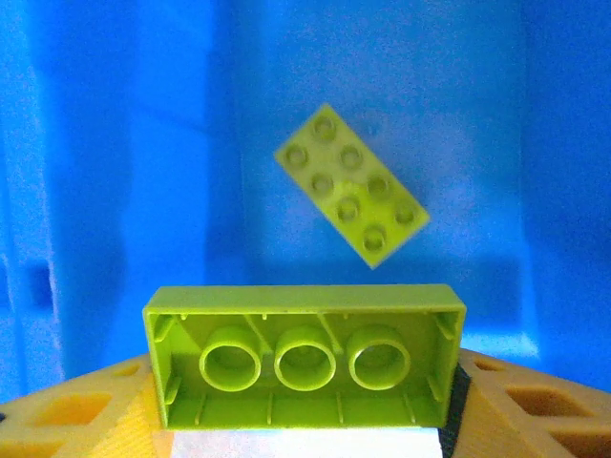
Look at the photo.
Question: Suppose someone stood far beyond both objects, looking straight back toward the camera. Which would be nearer to them, the matching lime brick at (350, 183) or the lime-green brick at (305, 366)? Return JSON.
Answer: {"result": "the matching lime brick"}

Question: Measuring in pixels up from the bottom edge of the photo, is the matching lime brick at (350, 183) at a greater height than the lime-green brick at (305, 366)? Return JSON.
Answer: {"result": "yes"}

Question: Adding atmospheric haze in post, where far objects fade toward gray, which of the matching lime brick at (350, 183) or the lime-green brick at (305, 366) would keep more of its original color? Return JSON.
Answer: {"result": "the lime-green brick"}

